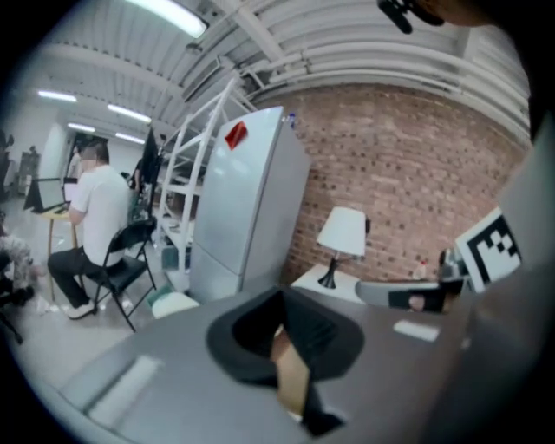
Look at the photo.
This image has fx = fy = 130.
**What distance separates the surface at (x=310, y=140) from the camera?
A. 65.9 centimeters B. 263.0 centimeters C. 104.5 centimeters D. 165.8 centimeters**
C

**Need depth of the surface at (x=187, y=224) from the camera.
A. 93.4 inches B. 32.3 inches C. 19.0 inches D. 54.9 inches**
B

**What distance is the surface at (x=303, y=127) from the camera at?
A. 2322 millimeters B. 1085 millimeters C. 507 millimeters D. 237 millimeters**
B

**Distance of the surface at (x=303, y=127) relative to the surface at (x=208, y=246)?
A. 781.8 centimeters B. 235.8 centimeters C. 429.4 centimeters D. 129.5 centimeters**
D

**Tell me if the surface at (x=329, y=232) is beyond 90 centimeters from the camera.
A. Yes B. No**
B

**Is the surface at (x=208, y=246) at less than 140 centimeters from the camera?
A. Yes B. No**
A

